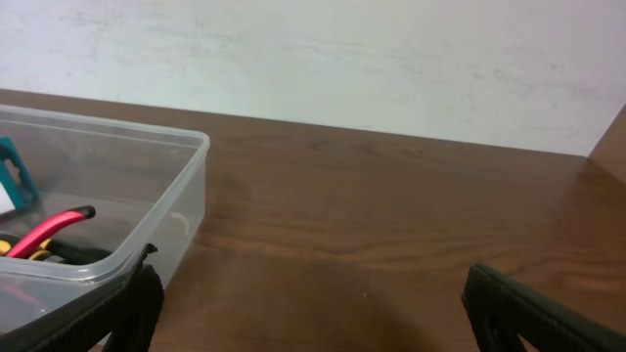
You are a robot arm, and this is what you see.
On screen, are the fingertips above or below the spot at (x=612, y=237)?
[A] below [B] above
A
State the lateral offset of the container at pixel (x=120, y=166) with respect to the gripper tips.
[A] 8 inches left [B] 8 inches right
A
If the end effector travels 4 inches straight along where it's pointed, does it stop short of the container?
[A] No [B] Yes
B
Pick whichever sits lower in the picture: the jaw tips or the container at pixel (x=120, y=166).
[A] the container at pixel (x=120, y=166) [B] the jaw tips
B
